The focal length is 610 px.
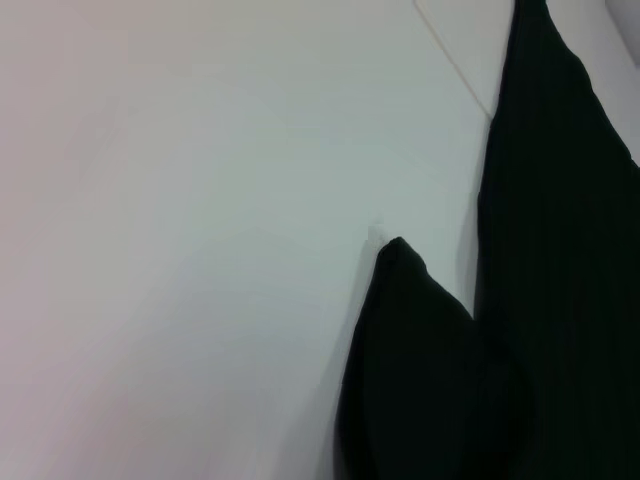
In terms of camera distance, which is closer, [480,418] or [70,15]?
[70,15]

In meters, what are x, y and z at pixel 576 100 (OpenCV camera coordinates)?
(0.229, -0.125, 0.536)

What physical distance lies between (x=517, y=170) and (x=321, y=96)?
184mm

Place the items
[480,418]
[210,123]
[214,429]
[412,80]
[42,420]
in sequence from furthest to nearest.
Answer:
[412,80] > [480,418] > [210,123] > [214,429] > [42,420]

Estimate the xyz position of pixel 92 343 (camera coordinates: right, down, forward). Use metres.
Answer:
(-0.054, 0.024, 0.150)

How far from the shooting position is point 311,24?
273 mm

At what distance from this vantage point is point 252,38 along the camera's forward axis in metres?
0.24

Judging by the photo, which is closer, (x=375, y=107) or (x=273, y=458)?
(x=273, y=458)

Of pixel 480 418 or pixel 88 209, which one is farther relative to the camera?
pixel 480 418

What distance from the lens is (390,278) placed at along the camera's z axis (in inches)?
9.79

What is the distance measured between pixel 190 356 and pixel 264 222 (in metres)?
0.06

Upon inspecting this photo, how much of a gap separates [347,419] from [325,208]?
8.0 centimetres

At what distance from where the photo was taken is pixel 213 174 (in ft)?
0.65

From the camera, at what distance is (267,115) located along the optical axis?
0.23 m

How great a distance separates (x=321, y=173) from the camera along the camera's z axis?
0.24m

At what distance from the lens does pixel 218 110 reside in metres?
0.21

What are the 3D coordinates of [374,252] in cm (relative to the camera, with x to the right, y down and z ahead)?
(2.6, 0.4, 25.5)

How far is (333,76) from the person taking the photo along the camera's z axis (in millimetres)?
274

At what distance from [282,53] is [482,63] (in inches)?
8.58

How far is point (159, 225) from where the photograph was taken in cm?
17.7

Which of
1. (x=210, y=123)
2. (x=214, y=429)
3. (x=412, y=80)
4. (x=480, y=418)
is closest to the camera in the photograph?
(x=214, y=429)

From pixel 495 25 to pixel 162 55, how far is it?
0.34 m

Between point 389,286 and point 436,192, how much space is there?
0.283ft
